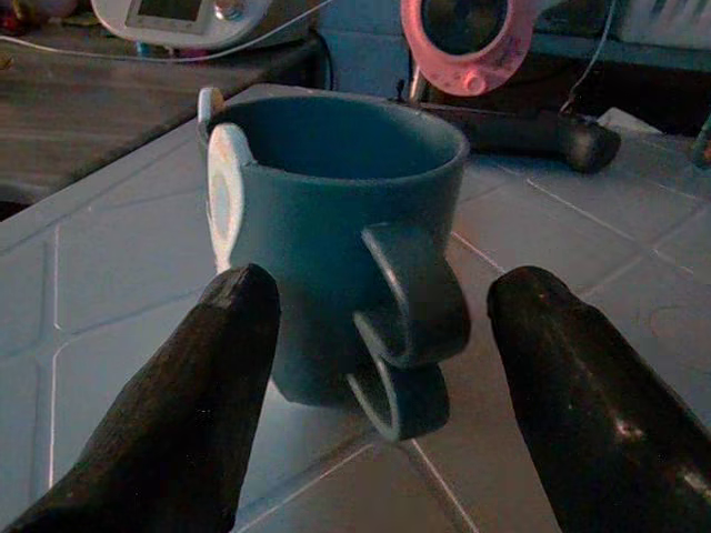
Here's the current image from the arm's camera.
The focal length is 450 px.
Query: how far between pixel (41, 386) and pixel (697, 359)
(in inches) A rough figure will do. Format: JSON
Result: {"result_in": 11}
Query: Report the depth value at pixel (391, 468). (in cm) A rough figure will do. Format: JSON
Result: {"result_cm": 14}
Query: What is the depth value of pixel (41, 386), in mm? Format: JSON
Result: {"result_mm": 165}
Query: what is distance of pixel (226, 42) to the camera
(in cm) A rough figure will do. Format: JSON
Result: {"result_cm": 64}
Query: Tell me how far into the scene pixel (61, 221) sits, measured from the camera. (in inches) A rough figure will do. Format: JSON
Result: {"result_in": 10}
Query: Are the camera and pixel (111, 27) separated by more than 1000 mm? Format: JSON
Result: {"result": false}
